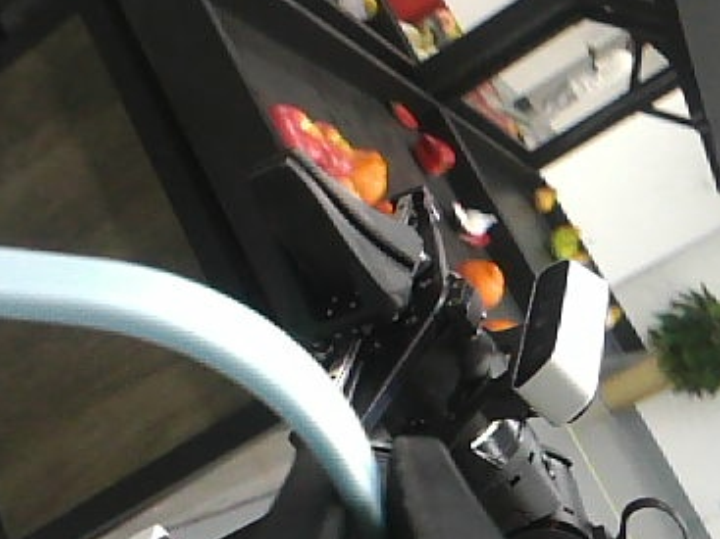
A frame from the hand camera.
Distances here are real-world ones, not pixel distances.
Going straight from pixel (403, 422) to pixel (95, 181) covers 1.0 metres.
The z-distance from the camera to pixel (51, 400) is 1.3 metres.
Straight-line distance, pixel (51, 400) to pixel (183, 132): 0.4 metres.
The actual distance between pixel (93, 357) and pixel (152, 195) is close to 0.2 metres.
